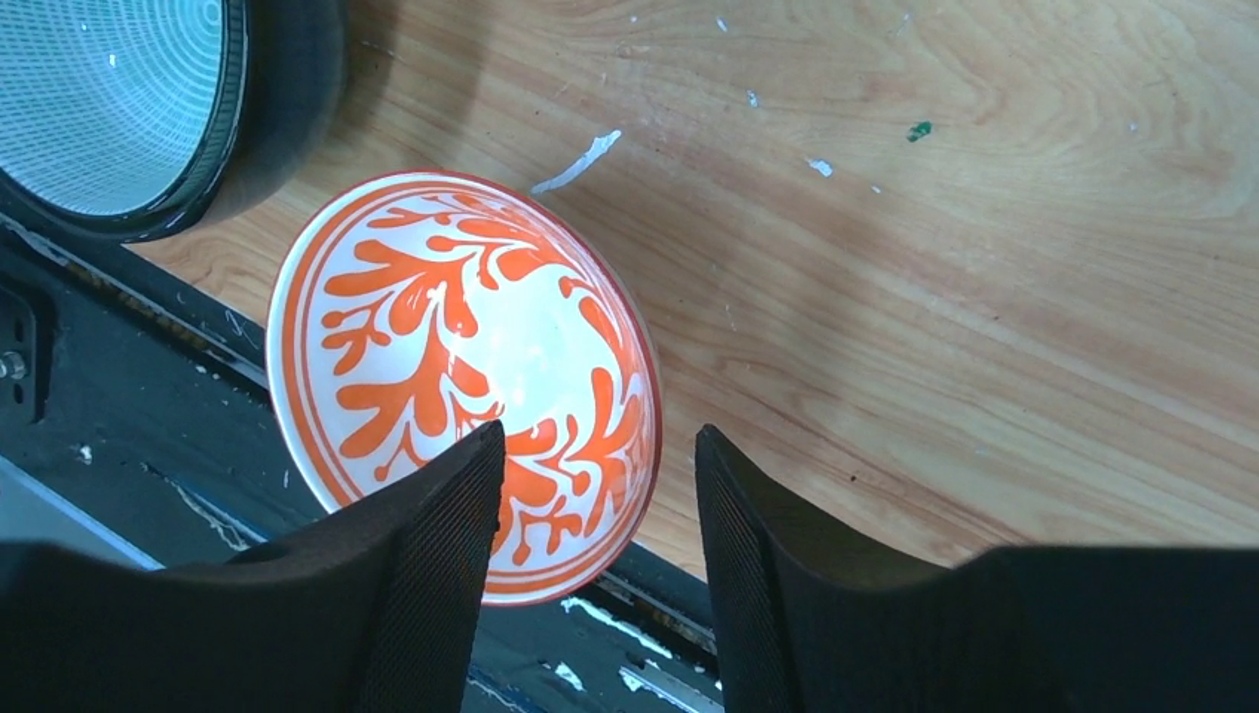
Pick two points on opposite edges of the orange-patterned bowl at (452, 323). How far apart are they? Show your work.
True span ≈ 11.2 cm
Edges: (282, 268), (653, 487)
Apparent span = √((653 − 282)² + (487 − 268)²) = 431 px
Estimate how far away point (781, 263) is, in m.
0.183
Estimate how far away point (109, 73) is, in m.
0.195
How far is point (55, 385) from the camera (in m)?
0.306
